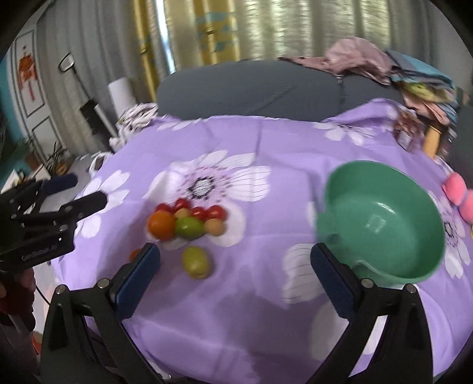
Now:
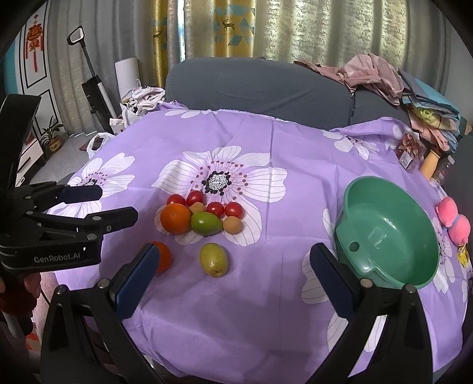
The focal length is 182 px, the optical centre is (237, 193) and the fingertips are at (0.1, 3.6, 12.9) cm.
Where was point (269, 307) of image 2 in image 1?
[254, 306]
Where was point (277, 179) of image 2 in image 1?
[259, 177]
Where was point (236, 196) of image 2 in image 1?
[220, 199]
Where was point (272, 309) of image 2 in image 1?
[257, 309]
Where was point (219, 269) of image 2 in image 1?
[201, 271]
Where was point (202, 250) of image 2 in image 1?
[185, 254]
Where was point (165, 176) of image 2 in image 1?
[154, 187]
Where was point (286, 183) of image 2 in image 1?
[270, 180]
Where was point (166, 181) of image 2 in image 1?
[155, 191]
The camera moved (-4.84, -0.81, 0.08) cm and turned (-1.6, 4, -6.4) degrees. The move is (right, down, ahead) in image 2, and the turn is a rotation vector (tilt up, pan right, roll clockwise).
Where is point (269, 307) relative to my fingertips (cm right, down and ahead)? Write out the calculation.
Match in image 1: (254, 306)
Lens distortion: too large to triangulate
Depth ≈ 17.3 cm
Right of the camera ≈ 3.6 cm
Down from the camera ≈ 12.8 cm
Offset = (right, down, depth) - fingertips = (3.6, 12.8, 17.3) - (0.1, 3.6, 12.9) = (3.5, 9.2, 4.4) cm
Is that point where the fingertips would close? no
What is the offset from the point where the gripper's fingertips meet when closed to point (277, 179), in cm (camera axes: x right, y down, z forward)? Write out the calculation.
Match in image 1: (259, 177)
Lens distortion: small
With the camera's turn undone = (259, 177) rotated by (1.6, -4, 6.4) degrees = (248, 174)
Shift in x = 248 - 277 = -29 px
Pixels from centre = 248 - 237 = 11 px
Depth = (focal length × move right - pixels from centre × move ahead) / shift = (182 × (-4.84) - 11 × 0.08) / (-29) = (-880.88 - 0.88) / (-29) = -881.76 / (-29) = 30.4 cm
Right of the camera = (x - centre x) × depth / focal length = (277 - 237) × 30.4 / 182 = 6.7 cm
Down from the camera = (y - centre y) × depth / focal length = (179 - 193) × 30.4 / 182 = -2.3 cm
Offset = (right, down, depth) - fingertips = (6.7, -2.3, 30.4) - (0.1, 3.6, 12.9) = (6.6, -5.9, 17.5) cm
Is that point where the fingertips would close? no
